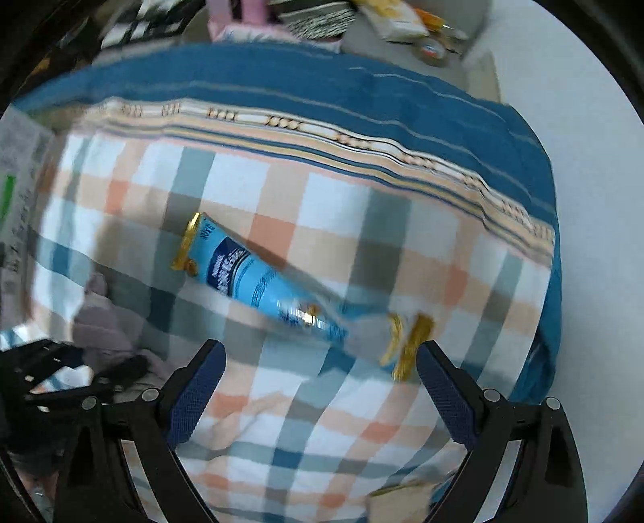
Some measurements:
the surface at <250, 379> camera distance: 165 millimeters.
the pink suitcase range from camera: Not visible.
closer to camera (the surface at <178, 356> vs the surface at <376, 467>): The surface at <178, 356>.
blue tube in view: Yes.
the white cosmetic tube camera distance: White cosmetic tube not found.
